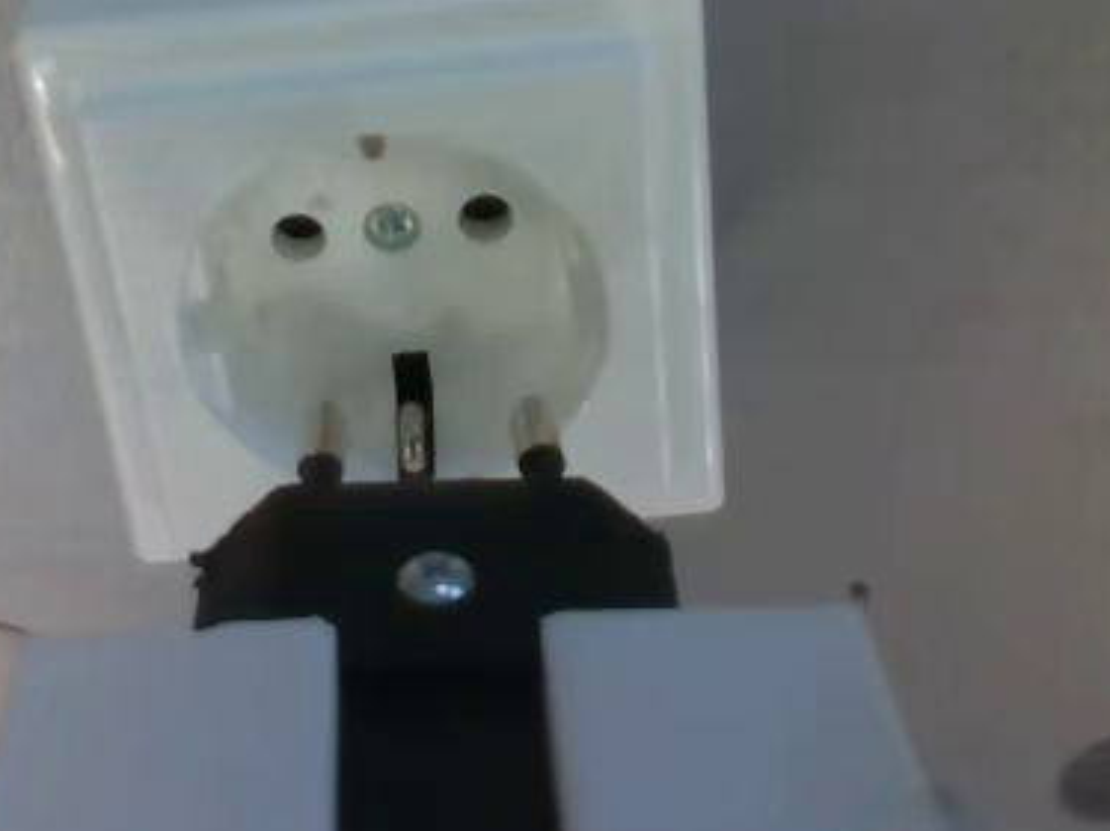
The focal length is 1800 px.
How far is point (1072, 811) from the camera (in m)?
0.268
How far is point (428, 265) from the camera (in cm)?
18.2
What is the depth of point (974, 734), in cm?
26.0
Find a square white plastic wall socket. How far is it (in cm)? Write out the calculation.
Position in the image: (366, 81)
Endpoints: (58, 208), (706, 149)
Apparent size = √((706 - 58)² + (208 - 149)²) = 651 px
Actual size ≈ 5.7 cm
Distance from the camera = focal length · actual size / apparent size = 1800 · 5.7 / 651 = 15.8 cm
